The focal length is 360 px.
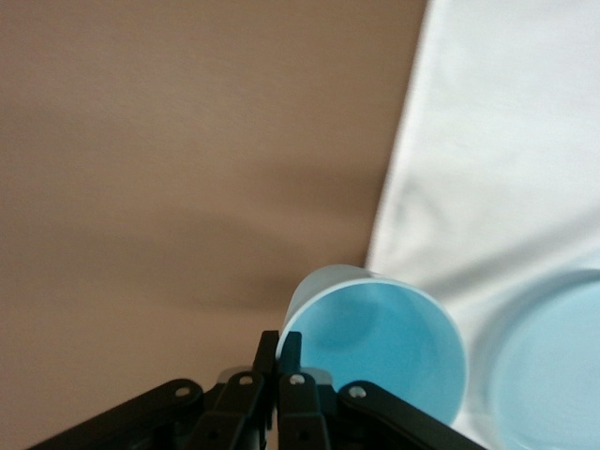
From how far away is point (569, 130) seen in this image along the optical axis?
253 millimetres

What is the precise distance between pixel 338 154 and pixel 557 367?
0.245 metres

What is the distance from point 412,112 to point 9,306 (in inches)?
13.08

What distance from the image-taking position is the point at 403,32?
0.783ft

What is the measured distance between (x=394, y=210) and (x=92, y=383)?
10.89 inches

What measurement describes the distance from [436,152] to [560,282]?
142mm

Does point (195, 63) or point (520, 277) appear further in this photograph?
point (520, 277)

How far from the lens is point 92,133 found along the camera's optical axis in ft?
0.821

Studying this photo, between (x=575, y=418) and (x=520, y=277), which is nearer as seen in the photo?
(x=520, y=277)

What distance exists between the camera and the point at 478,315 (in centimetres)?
28.3

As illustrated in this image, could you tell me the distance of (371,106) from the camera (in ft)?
0.816

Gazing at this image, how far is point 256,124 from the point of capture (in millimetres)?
250

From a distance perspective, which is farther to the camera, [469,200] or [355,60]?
[469,200]

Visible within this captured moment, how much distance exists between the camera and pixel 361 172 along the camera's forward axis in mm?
259

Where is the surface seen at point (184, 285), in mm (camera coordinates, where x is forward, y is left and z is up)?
(275, 90, -43)

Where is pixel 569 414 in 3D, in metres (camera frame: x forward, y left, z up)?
(0.299, -0.221, -0.154)

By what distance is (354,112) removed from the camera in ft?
0.819

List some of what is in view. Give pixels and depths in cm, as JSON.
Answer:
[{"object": "cup", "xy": [375, 348], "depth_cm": 20.7}, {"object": "blue plate", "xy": [553, 375], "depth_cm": 29.1}]
